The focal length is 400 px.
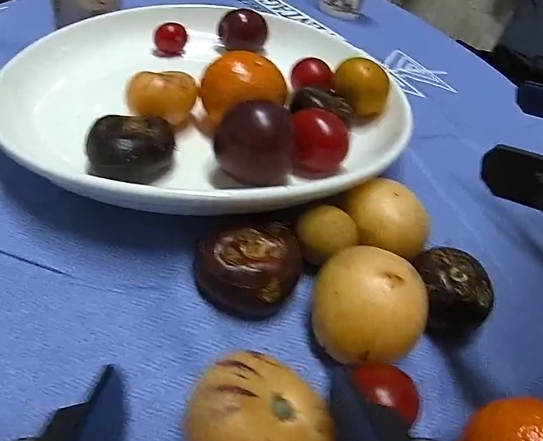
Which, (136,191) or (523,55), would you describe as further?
(523,55)

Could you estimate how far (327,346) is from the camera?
13.4 centimetres

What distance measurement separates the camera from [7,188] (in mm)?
178

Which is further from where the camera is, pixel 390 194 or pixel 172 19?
pixel 172 19

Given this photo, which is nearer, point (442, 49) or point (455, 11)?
point (442, 49)

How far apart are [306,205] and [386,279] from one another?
51 mm

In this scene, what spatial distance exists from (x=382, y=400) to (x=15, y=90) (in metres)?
0.25

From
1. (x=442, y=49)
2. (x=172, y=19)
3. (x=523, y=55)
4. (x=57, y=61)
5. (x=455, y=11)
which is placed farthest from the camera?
(x=455, y=11)

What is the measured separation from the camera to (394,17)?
508 mm

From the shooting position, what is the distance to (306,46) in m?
0.31

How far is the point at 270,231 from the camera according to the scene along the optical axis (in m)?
0.16

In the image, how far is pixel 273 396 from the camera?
98 mm

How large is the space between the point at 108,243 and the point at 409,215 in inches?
5.26

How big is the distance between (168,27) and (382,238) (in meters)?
0.23

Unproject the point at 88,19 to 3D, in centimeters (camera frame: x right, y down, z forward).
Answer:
(-13.9, -16.7, 26.6)

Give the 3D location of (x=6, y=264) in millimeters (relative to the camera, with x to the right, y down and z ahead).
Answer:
(-117, 17, 147)

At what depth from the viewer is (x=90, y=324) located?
137 millimetres

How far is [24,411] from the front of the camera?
0.11 metres

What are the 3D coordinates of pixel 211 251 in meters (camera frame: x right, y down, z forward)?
(-0.023, 0.011, 0.148)

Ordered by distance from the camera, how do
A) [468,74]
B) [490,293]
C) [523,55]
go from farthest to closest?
[523,55] > [468,74] > [490,293]

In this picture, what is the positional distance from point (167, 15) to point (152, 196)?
241 millimetres

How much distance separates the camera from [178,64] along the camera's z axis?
0.919 feet

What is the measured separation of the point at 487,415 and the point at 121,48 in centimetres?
32.5
